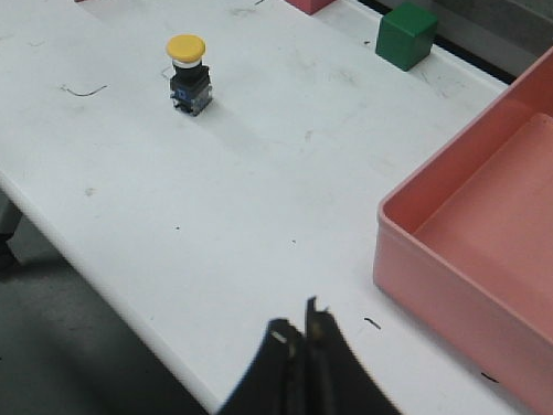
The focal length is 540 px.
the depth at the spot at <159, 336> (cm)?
44

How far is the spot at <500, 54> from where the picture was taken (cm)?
61

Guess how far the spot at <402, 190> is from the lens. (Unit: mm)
406

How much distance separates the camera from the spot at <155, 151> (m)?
0.55

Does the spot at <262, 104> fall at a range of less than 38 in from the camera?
yes

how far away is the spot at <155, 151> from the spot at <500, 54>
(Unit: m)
0.40

